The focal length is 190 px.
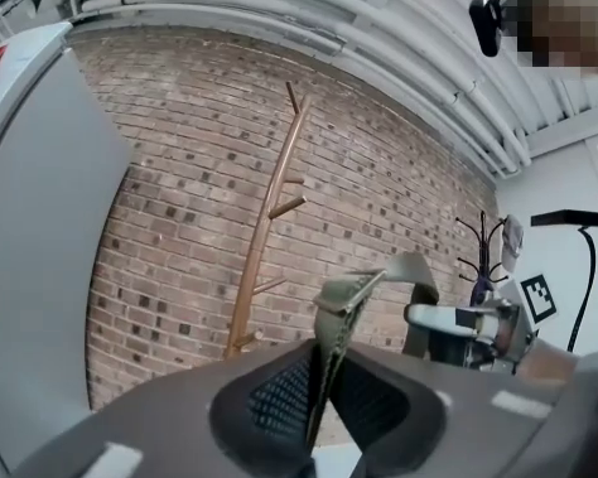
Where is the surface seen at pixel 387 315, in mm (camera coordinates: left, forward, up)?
(-433, 824, -381)

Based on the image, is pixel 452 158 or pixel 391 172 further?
pixel 452 158

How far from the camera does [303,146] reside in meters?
0.851

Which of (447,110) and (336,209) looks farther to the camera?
(447,110)

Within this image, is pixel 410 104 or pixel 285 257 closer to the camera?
pixel 285 257

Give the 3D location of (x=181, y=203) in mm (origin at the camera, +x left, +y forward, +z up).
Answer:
(462, 692, 140)

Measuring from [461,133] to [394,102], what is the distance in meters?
0.595

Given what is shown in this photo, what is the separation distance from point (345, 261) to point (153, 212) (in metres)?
0.816

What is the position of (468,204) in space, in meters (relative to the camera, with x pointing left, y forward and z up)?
(-1.328, 1.149, 0.292)

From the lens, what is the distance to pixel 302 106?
1.663ft

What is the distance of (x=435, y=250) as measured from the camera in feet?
3.191

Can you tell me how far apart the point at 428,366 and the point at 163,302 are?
2.683 ft

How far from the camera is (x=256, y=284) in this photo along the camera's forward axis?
0.715 metres

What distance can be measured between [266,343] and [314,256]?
403 mm

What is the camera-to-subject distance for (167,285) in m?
0.636

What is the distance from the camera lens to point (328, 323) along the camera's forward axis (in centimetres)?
9.1

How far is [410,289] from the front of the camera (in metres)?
0.879

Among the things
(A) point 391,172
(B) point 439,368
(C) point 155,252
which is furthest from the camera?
(A) point 391,172

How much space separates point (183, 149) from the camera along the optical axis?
0.720m

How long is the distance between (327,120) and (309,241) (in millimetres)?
659

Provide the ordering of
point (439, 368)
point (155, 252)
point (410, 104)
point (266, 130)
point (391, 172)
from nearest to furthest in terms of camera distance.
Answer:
point (439, 368) < point (155, 252) < point (266, 130) < point (391, 172) < point (410, 104)

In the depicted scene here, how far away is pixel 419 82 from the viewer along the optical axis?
881 millimetres

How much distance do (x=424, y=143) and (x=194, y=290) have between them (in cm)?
161.1
